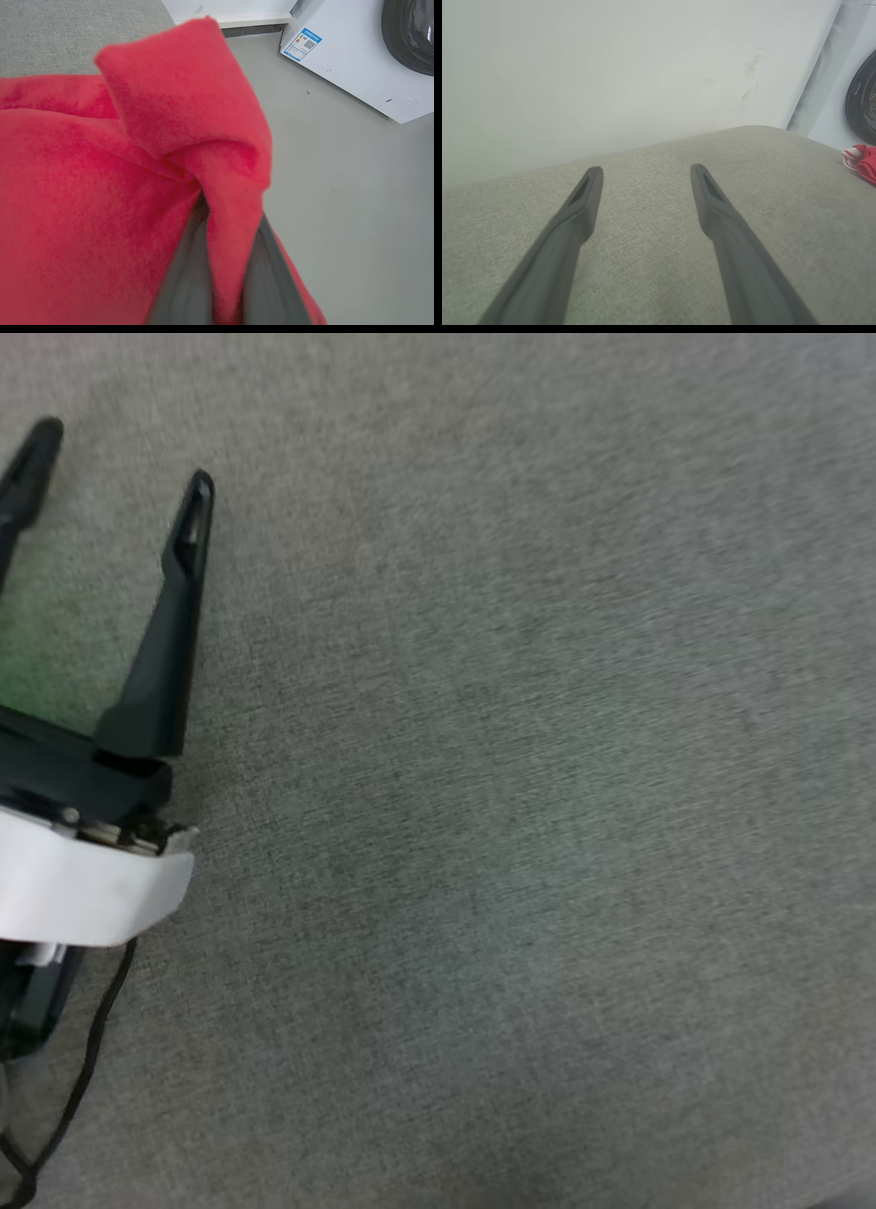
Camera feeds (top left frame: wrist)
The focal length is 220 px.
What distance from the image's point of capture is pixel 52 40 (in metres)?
0.164

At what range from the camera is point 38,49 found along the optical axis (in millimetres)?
157

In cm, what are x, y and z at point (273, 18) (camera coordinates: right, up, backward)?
(17.9, 46.1, -68.6)

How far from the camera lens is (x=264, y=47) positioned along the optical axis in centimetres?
71.5

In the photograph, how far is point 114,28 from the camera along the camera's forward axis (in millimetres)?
192

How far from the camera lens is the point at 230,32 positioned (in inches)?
25.64

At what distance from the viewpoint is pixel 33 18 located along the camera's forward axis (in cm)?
16.4

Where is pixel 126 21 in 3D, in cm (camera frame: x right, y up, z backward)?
(-8.3, 12.9, -20.1)

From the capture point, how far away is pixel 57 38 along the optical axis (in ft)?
0.545

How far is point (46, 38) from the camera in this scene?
0.163 meters

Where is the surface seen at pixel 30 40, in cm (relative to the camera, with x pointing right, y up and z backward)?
(-13.6, 8.8, -15.7)

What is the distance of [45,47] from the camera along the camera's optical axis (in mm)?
160
